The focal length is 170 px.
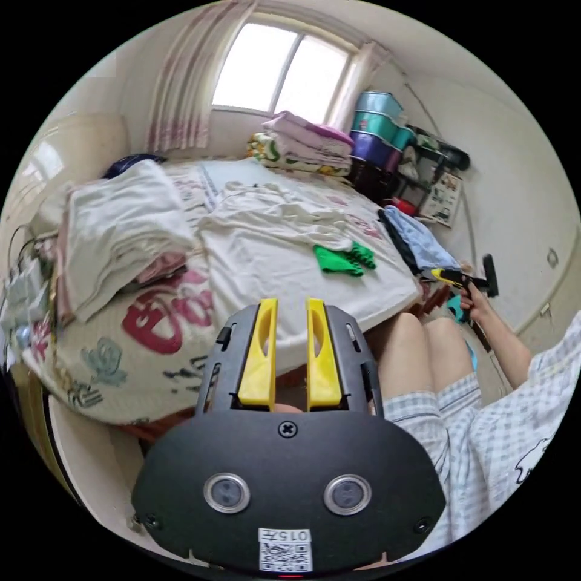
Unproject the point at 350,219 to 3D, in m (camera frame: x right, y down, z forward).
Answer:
(0.319, -0.418, 0.835)

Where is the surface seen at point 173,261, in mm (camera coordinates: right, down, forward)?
(-232, -69, 284)

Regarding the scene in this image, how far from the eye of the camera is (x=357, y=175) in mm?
1743

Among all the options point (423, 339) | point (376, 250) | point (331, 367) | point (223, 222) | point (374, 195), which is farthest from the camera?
point (374, 195)

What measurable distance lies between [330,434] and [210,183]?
1.028 meters

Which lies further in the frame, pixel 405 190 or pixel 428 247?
pixel 405 190

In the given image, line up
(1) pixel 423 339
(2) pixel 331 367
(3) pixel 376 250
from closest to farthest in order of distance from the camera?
(2) pixel 331 367 → (1) pixel 423 339 → (3) pixel 376 250

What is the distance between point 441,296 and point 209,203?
159.6cm

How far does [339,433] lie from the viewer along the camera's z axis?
0.044 metres

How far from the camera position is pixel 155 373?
8.54 inches

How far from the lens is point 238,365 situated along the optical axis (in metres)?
0.073

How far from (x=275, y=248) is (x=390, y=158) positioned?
257.6 centimetres

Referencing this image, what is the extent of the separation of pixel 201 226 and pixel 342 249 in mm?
432

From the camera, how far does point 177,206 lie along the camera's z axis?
10.87 inches

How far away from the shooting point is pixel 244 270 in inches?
13.95

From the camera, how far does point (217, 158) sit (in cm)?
148.1

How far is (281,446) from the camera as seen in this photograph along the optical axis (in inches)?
1.62

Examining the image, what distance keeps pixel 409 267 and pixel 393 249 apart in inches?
5.16

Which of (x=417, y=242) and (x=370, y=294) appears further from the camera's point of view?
(x=417, y=242)

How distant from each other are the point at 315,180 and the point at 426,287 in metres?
1.316

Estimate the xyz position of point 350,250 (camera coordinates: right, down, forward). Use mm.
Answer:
(177, -139, 482)

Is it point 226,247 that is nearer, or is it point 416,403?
point 416,403

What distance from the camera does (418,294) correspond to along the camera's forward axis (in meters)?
0.510
